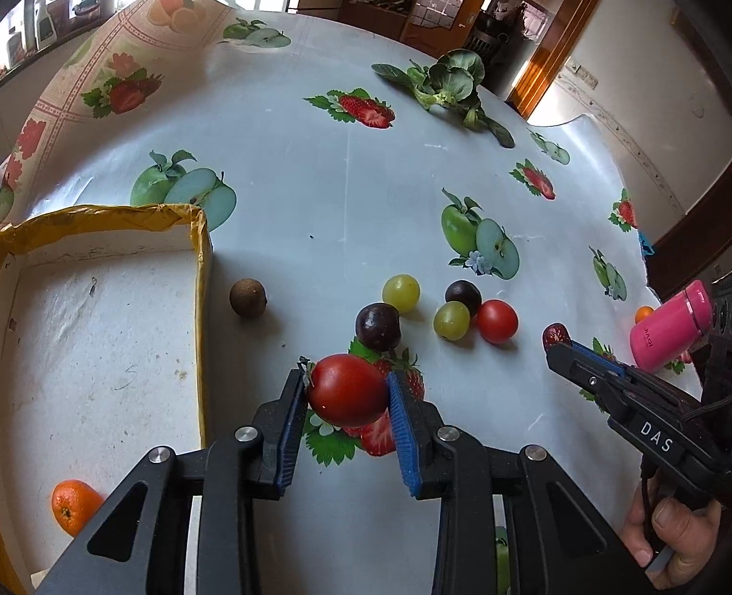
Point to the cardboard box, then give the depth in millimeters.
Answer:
[201,294], 120 millimeters

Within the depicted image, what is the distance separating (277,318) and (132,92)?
0.29m

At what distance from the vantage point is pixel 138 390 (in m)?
0.12

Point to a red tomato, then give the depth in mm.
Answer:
(347,388), 106 mm

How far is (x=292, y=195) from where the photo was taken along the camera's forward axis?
0.660ft

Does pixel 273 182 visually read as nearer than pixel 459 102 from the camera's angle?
Yes

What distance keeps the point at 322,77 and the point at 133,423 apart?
0.35m

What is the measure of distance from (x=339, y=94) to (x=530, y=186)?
0.26 m

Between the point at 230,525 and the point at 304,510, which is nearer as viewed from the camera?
the point at 230,525

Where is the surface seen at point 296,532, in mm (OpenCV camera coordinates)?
(-33, 121, 113)

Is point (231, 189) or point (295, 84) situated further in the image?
point (295, 84)

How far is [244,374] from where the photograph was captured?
5.77 inches

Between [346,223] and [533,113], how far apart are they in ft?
6.86

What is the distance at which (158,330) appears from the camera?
0.450 feet

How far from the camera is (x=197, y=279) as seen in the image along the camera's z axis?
12.2 centimetres

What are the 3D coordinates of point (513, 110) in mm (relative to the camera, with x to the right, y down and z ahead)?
(277, -342, 415)

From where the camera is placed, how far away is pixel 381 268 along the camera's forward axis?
0.20 m

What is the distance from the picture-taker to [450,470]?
0.07 metres

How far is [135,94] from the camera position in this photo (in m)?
0.18
